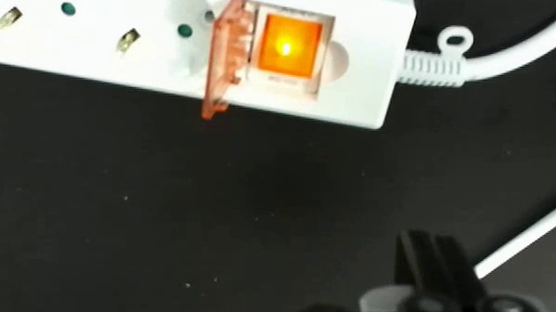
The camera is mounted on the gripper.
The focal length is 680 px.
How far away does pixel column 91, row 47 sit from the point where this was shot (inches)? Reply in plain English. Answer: In this image, the depth of pixel column 91, row 47 is roughly 10.0 inches.
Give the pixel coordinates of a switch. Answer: column 289, row 46
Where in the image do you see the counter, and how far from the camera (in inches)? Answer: column 16, row 189, 12.8 inches
